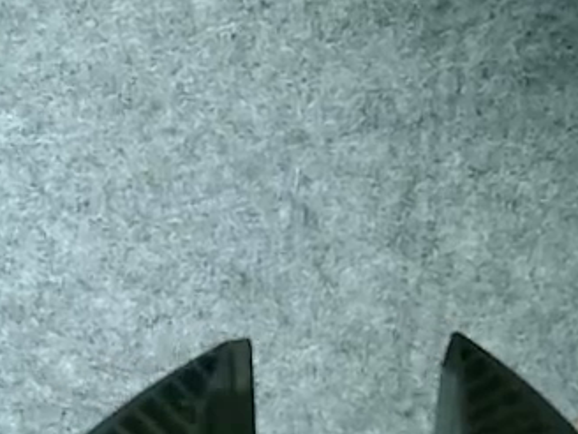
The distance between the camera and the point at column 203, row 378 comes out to 12.2 cm.
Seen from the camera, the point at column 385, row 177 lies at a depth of 21.3 cm.
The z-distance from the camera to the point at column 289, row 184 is 21.7 cm.
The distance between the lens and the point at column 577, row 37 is 19.6 cm.
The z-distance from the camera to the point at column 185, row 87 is 21.5 cm.
